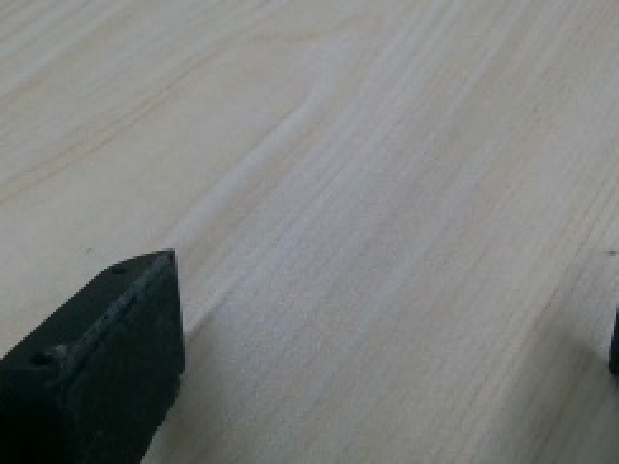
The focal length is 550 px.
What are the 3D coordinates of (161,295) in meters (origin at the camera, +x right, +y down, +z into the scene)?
(-0.022, 0.010, 0.084)

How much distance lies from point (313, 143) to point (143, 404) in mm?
71

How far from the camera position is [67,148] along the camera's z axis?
0.13 m

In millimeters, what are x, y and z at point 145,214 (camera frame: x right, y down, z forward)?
(-35, -4, 121)

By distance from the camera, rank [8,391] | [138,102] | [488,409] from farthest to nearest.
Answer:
[138,102] > [488,409] > [8,391]

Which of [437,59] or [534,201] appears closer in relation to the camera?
[534,201]

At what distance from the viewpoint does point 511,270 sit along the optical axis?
0.11m

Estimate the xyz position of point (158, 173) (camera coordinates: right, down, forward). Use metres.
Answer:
(-0.033, -0.013, 0.126)

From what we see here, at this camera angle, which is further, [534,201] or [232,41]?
[232,41]

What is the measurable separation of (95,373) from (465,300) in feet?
0.23

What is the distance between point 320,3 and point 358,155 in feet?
0.17

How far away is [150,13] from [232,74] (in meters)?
0.03

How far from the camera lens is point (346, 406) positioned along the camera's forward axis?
0.320 feet

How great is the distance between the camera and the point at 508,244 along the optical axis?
11.2 cm

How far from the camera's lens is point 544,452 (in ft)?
0.30

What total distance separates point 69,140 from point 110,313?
0.244 ft

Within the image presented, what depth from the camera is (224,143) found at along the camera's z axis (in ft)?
0.42

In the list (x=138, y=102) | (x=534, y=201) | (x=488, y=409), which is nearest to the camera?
(x=488, y=409)

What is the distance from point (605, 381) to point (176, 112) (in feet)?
0.36

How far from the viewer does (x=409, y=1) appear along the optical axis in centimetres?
15.1

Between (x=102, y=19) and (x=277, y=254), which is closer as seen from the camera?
(x=277, y=254)

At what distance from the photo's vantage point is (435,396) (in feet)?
0.32

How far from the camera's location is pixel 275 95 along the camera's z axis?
13.6 cm
